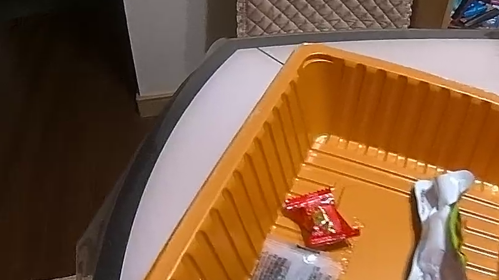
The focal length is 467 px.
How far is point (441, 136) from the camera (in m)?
0.348
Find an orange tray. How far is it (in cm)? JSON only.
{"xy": [217, 202], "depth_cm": 24.6}
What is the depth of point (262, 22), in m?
1.031
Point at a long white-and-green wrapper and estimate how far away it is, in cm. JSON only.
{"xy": [438, 249], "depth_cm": 28.1}
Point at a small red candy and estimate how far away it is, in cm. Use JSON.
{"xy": [321, 219], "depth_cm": 29.8}
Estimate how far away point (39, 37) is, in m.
1.754
